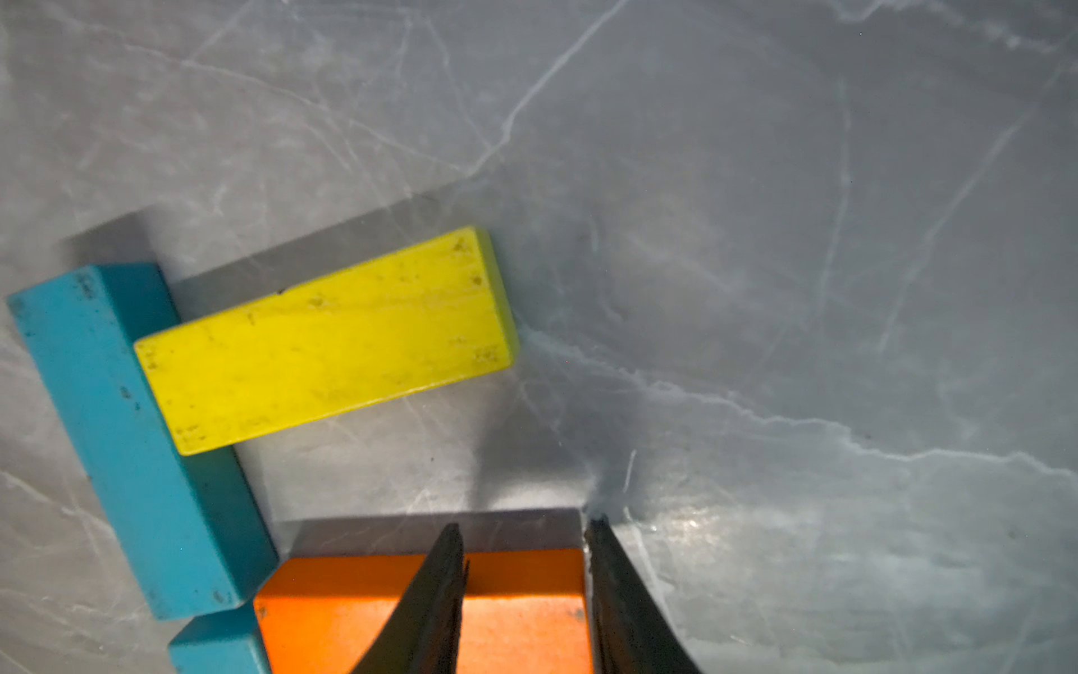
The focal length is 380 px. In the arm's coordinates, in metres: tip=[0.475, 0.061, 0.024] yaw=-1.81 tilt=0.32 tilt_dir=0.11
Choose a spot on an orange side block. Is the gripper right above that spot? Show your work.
Orange side block: pixel (323, 605)
Spot straight below the gripper: (534, 518)
Error right in the picture ≈ -0.054 m
Error up in the picture ≈ -0.018 m
Picture right, in the arm's axes = (cos(yaw), sin(yaw)) = (cos(-1.81), sin(-1.81)) = (-0.237, -0.972)
Picture up, in the arm's axes = (-sin(yaw), cos(yaw)) = (0.972, -0.237)
Move = error right * picture right + error up * picture up = -0.054 * (-0.237, -0.972) + (-0.018) * (0.972, -0.237) = (-0.005, 0.057) m
New position = tip + move = (0.475, 0.061) + (-0.005, 0.057) = (0.470, 0.118) m
Length of the move = sqrt((-0.005)^2 + 0.057^2) = 0.057 m
Lined up (within 0.02 m)? 0.057 >= 0.02, so no
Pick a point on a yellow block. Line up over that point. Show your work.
Yellow block: pixel (398, 326)
Spot straight below the gripper: (534, 518)
Error right in the picture ≈ -0.029 m
Error up in the picture ≈ 0.053 m
Picture right, in the arm's axes = (cos(yaw), sin(yaw)) = (cos(-1.81), sin(-1.81)) = (-0.237, -0.972)
Picture up, in the arm's axes = (-sin(yaw), cos(yaw)) = (0.972, -0.237)
Move = error right * picture right + error up * picture up = -0.029 * (-0.237, -0.972) + 0.053 * (0.972, -0.237) = (0.058, 0.016) m
New position = tip + move = (0.475, 0.061) + (0.058, 0.016) = (0.533, 0.077) m
Length of the move = sqrt(0.058^2 + 0.016^2) = 0.060 m
Lined up before the move (within 0.02 m)? 0.060 >= 0.02, so no
